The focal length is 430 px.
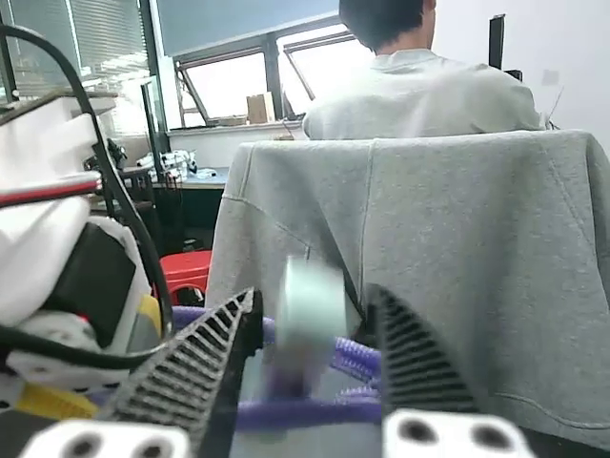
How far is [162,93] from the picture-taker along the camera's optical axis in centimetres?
288.3

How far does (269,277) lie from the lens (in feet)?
1.758

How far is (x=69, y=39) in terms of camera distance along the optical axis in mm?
2618

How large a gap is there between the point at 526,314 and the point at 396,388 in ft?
1.409

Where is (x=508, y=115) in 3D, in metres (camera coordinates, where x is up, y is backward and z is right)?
(0.137, -0.551, 0.266)

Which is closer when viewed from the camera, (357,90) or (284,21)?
(357,90)

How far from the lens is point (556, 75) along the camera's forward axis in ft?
5.302

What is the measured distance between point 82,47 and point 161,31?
488 millimetres

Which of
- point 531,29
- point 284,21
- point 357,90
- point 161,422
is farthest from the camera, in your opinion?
point 284,21

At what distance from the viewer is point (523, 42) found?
1645 mm

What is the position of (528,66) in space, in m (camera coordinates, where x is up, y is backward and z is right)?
(0.600, -1.658, 0.876)

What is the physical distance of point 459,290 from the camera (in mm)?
462

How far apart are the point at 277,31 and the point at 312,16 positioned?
0.221m

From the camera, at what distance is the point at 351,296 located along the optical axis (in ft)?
1.683

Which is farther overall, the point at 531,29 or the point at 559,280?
the point at 531,29

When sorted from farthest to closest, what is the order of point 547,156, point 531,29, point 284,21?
point 284,21 > point 531,29 > point 547,156

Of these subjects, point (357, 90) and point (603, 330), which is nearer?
point (603, 330)

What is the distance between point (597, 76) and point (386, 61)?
4.296 ft

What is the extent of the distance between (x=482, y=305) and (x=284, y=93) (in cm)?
214.5

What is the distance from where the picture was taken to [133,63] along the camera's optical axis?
111.11 inches

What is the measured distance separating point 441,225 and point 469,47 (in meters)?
1.593

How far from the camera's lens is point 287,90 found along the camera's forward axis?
7.904 feet

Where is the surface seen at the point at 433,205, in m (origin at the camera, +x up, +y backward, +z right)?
(0.019, -0.448, 0.139)
